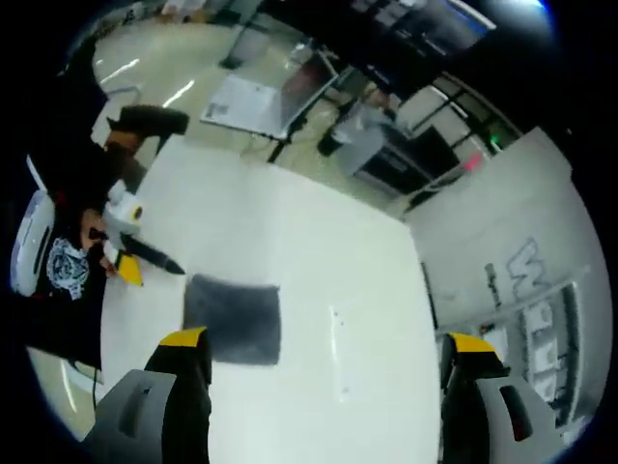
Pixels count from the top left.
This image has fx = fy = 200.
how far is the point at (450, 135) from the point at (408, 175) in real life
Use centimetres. Straight line: 188.9 cm.
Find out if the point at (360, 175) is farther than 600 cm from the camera No
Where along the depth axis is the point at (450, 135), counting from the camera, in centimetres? The camera is 300.5 cm from the point at (450, 135).
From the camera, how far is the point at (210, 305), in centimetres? About 32.3 cm from the camera.
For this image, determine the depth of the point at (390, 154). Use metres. Its depth is about 2.127 m.
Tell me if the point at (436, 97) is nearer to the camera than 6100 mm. Yes
